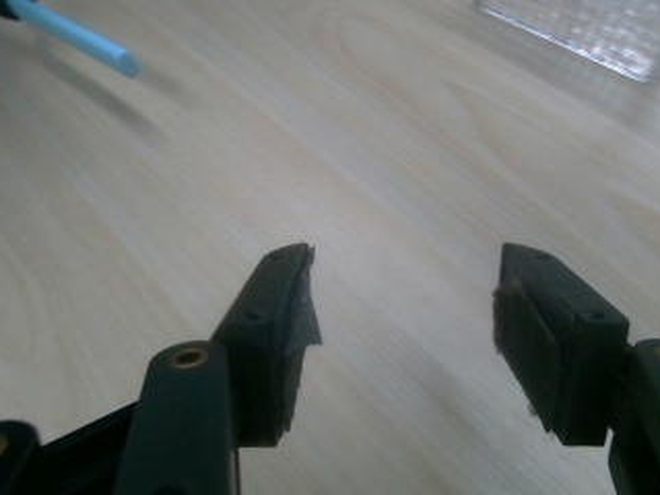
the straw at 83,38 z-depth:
21 centimeters
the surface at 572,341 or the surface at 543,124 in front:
the surface at 572,341
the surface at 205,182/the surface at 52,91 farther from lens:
the surface at 52,91
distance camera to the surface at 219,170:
19 centimeters
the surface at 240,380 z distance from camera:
7 centimeters
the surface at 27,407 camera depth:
16 centimeters
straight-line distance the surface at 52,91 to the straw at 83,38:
4 centimeters
